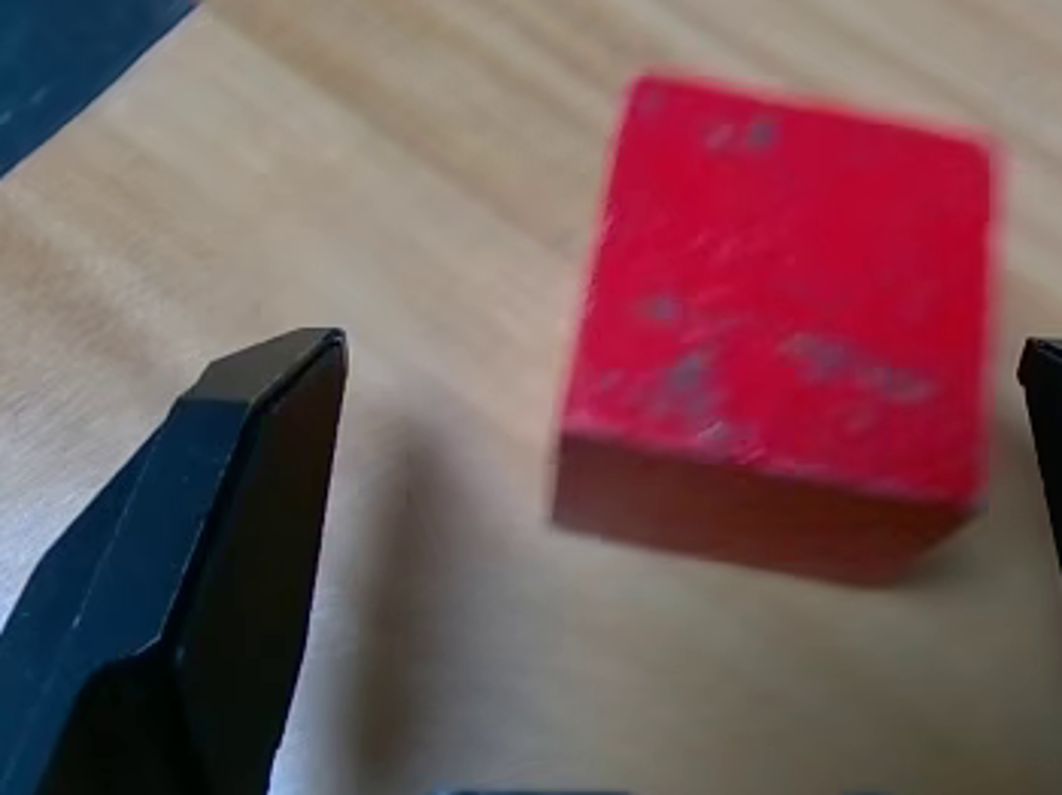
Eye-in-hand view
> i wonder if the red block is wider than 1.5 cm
yes
